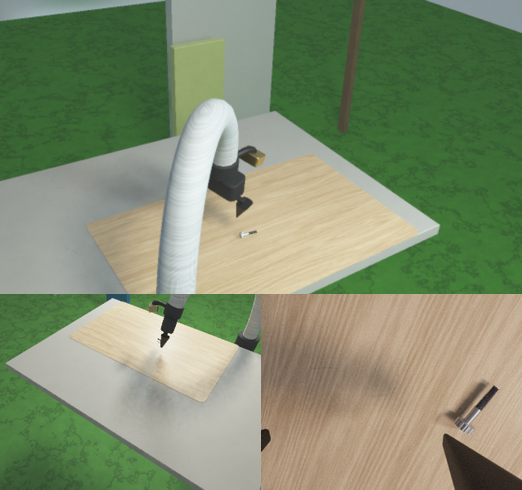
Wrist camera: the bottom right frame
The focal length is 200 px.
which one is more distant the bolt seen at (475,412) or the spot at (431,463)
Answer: The spot at (431,463)
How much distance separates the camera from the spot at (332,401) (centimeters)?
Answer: 17.2 cm
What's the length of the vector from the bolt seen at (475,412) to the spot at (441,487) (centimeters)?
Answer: 7.3 cm
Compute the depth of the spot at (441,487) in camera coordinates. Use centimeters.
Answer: 16.9 cm
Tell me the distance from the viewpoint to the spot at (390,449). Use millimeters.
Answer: 171 mm
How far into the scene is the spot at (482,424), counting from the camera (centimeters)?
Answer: 15.1 cm
